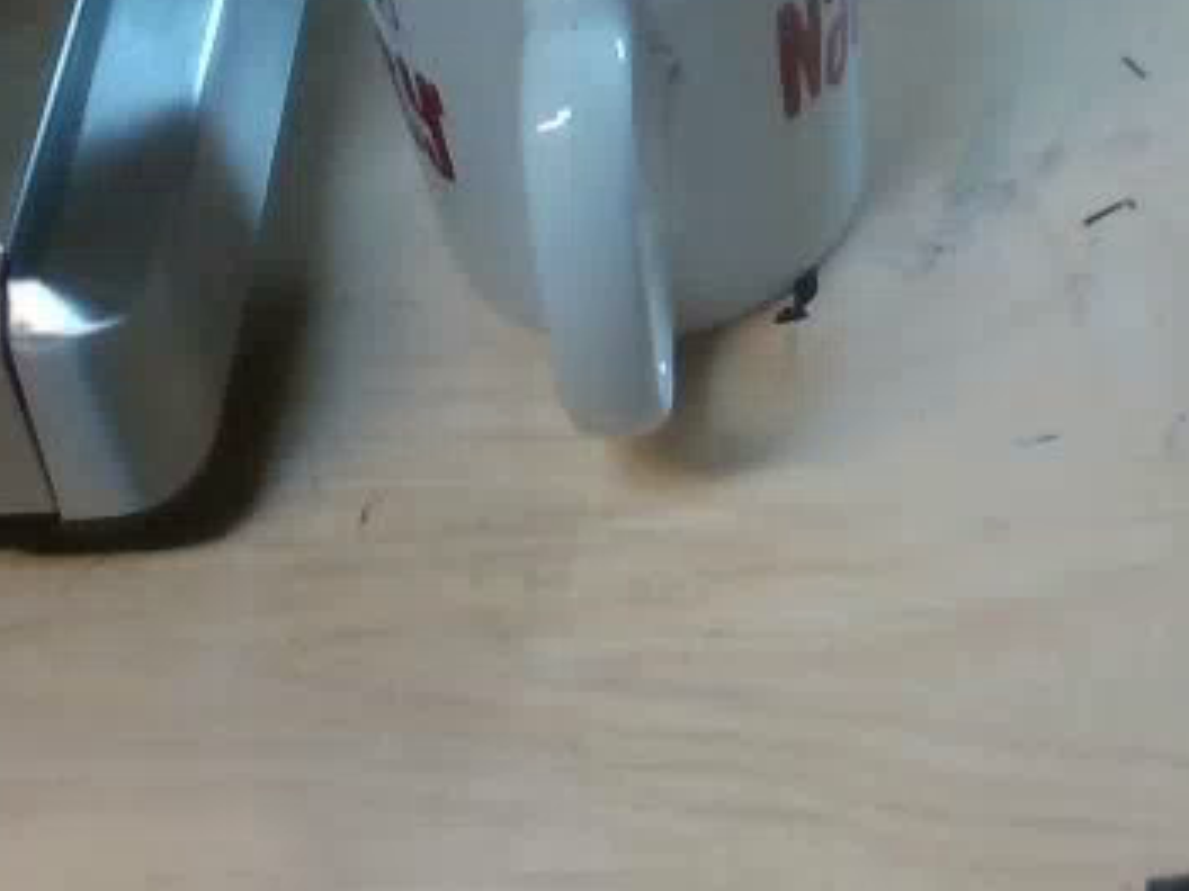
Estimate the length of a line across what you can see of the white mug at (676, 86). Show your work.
Real size ≈ 7.6 cm
Endpoints: (403, 102), (855, 76)
Size in pixels = √((855 - 403)² + (102 - 76)²) = 453 px
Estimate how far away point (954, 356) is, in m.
0.353
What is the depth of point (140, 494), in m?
0.345
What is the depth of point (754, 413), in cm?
35.4
